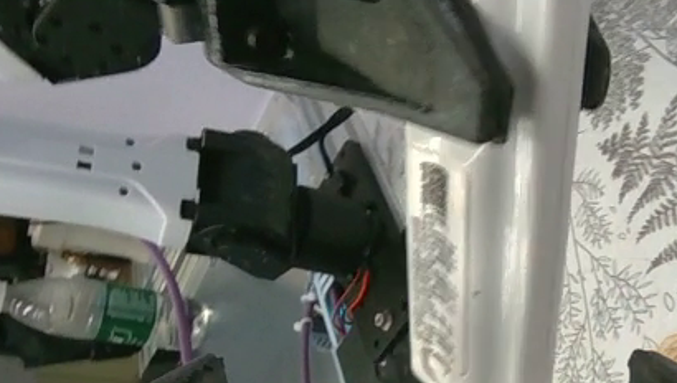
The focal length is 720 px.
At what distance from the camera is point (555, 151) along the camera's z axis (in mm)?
143

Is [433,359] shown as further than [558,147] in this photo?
Yes

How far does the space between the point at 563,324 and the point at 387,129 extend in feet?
0.860

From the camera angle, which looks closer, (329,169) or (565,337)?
(565,337)

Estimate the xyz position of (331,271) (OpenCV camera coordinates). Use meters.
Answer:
(-0.005, 0.061, 0.543)

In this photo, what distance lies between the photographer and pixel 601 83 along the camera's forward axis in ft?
0.486

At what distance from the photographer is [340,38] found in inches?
6.57

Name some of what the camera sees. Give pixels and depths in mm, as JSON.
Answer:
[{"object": "remote control", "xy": [502, 170], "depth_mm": 149}]

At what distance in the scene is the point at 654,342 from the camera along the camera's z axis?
1.036 feet

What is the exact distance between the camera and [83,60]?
12.45 inches

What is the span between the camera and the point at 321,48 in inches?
6.86

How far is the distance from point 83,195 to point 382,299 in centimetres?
21.0

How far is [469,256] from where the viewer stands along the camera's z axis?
0.160 m

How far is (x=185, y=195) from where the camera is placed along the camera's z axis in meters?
0.471

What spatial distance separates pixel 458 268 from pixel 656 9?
273 millimetres

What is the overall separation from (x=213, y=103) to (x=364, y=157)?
0.280m

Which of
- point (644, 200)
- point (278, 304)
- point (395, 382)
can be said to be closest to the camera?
point (644, 200)

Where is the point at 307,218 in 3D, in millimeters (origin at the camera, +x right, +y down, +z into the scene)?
(-21, 20, 525)
